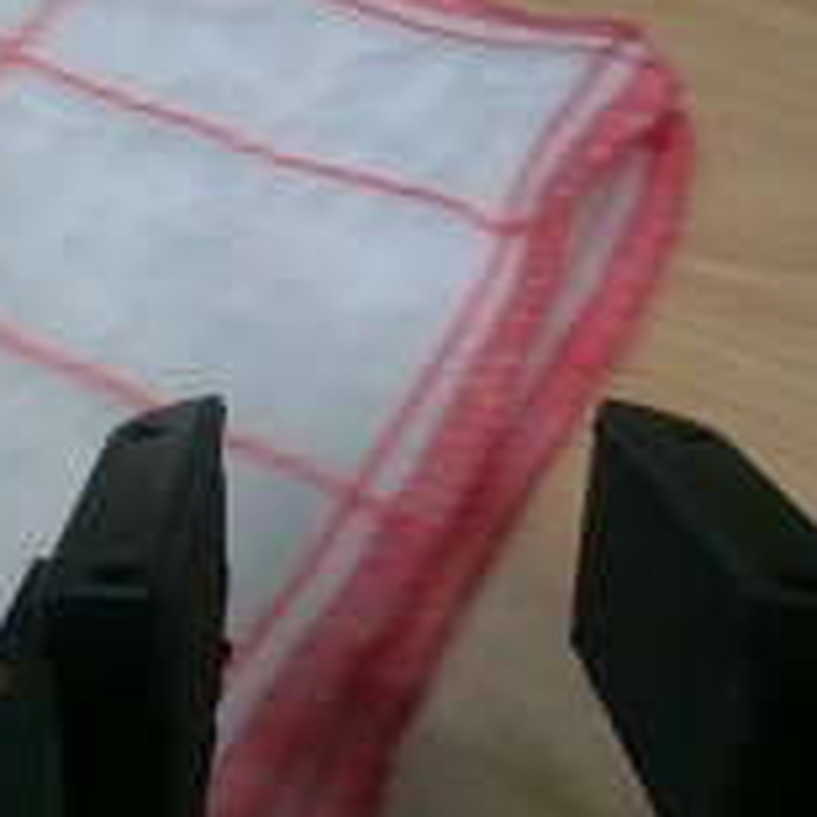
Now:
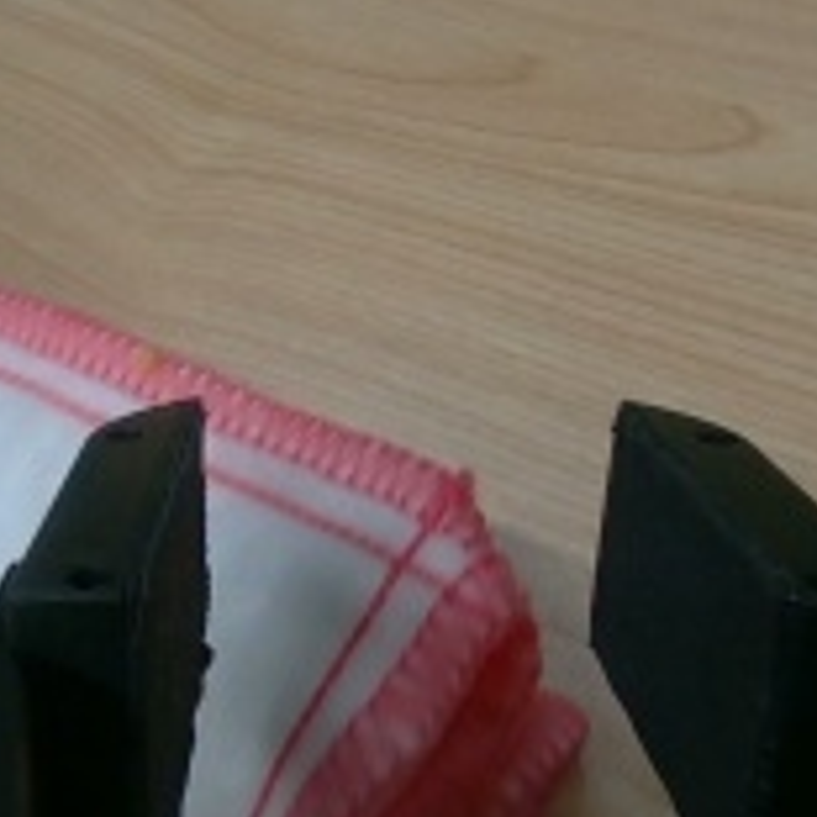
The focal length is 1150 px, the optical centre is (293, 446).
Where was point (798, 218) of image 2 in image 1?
[612, 246]
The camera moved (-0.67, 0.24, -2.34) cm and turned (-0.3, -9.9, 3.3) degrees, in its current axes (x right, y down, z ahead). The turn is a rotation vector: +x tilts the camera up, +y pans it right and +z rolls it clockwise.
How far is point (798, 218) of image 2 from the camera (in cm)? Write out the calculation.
Match in image 1: (612, 246)
Lens distortion: small
Without the rotation = (612, 246) rotated by (0.3, 9.9, -3.3) degrees = (826, 201)
Disparity in x = 826 − 798 = 28 px
Pixels from centre = 826 − 293 = 533 px
Depth = (focal length × move right − pixels from centre × move ahead) / disparity = (1150 × (-0.67) − 533 × (-2.34)) / 28 = (-770.5 − (-1247.22)) / 28 = 476.72 / 28 = 17.0 cm
